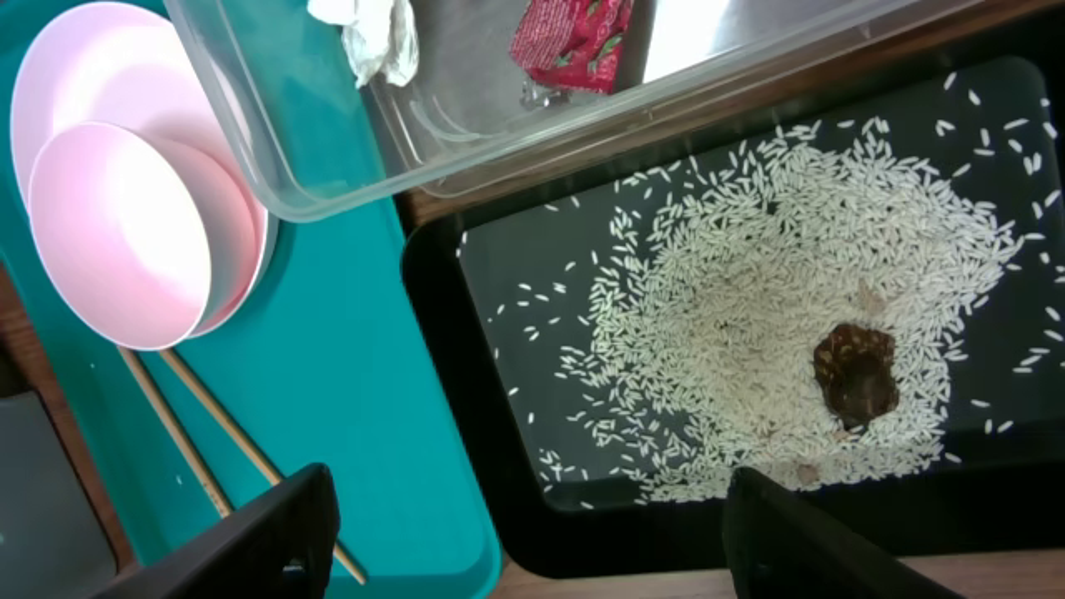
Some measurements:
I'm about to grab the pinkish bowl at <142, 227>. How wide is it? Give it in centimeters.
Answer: 12
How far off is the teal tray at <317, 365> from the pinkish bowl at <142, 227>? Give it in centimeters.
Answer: 14
